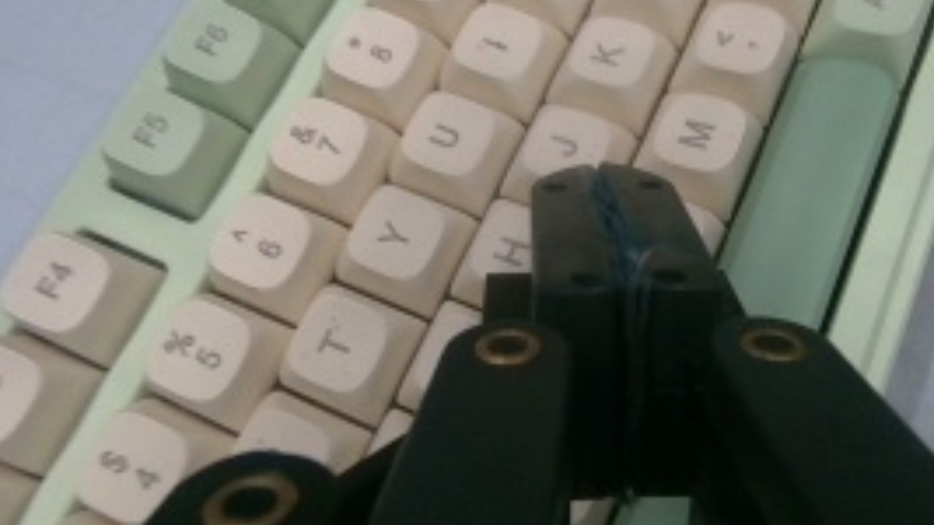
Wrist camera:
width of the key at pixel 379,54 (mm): 18
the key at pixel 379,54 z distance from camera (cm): 12.9
